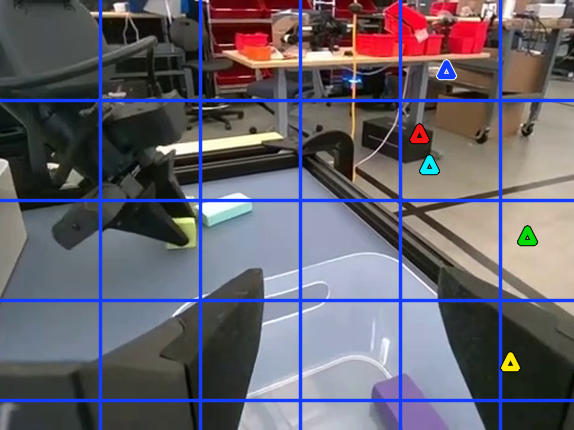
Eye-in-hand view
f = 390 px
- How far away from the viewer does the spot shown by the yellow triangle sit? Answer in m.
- ~0.07 m
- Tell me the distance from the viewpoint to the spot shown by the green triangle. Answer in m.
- ~1.91 m
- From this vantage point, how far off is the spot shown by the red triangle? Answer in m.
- ~2.75 m
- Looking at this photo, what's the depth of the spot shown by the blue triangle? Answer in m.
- ~3.41 m
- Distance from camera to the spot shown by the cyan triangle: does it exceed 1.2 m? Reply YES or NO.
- YES
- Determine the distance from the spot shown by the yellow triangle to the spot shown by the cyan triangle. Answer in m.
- ~2.92 m
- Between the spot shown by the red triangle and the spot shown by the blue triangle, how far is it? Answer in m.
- ~1.09 m
